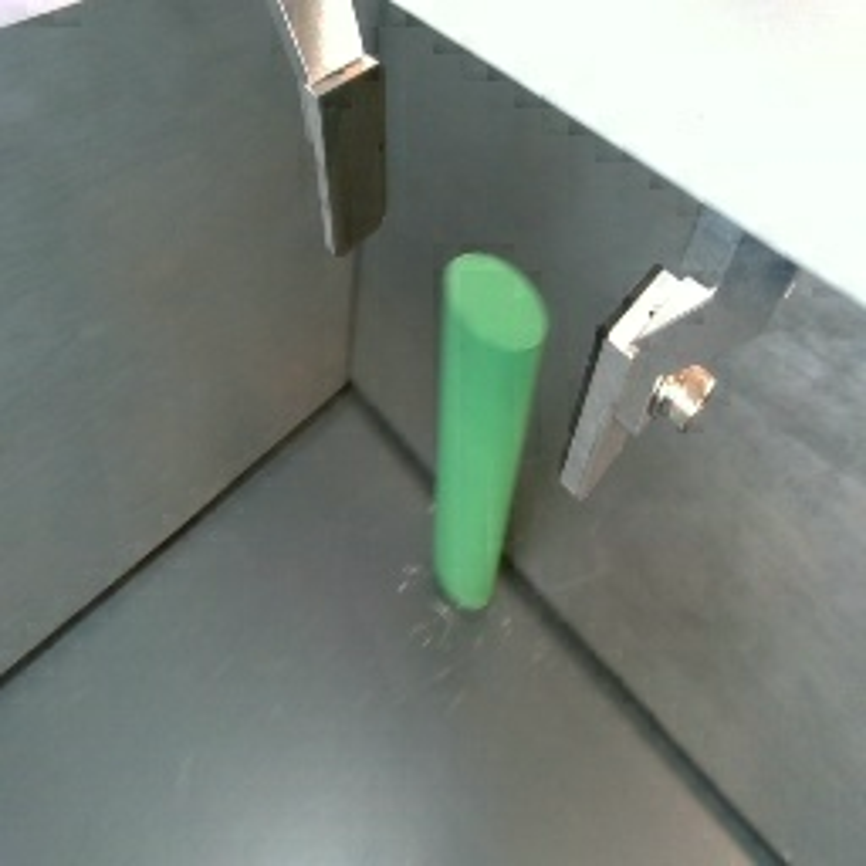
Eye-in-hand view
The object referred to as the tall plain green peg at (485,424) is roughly 6 inches long.
